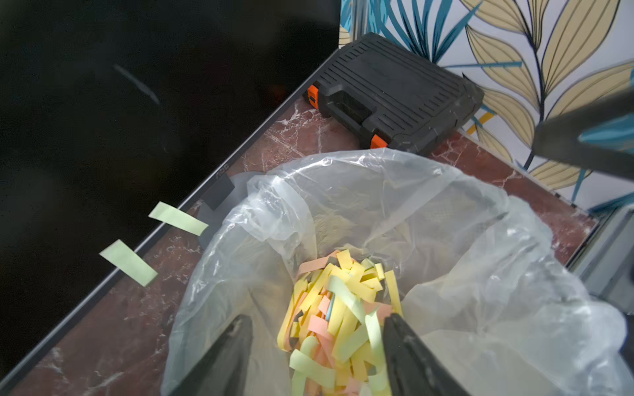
### Need depth of the black ribbed case at (395, 86) from the camera. Answer in inches. Just the number.
20.4

### Need depth of point (376, 177) from the camera. Answer in inches. Just the number.
7.3

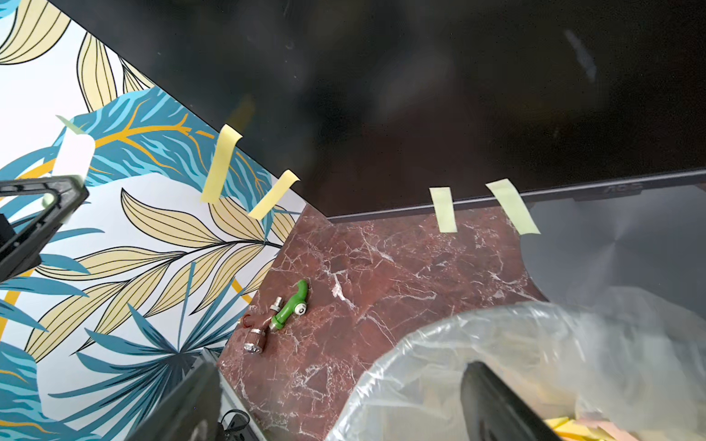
### Need depth of point (34, 146) from the camera. Answer in inches. Just the number.
18.1

### Need depth of the pale yellow sticky note at (73, 156) from the camera. Answer in inches. Just the number.
7.8

